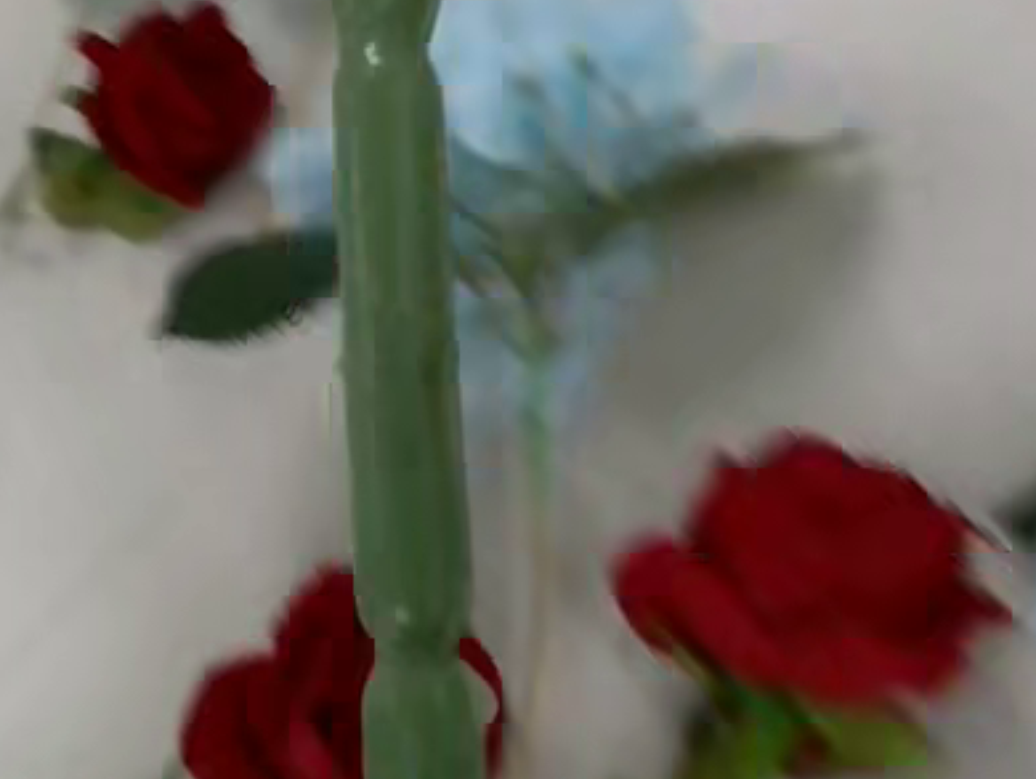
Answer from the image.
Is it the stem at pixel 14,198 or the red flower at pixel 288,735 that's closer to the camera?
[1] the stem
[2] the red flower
[2] the red flower
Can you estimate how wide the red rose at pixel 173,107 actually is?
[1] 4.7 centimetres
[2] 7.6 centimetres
[2] 7.6 centimetres
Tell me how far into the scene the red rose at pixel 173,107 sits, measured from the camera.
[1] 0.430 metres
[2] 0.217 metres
[1] 0.430 metres
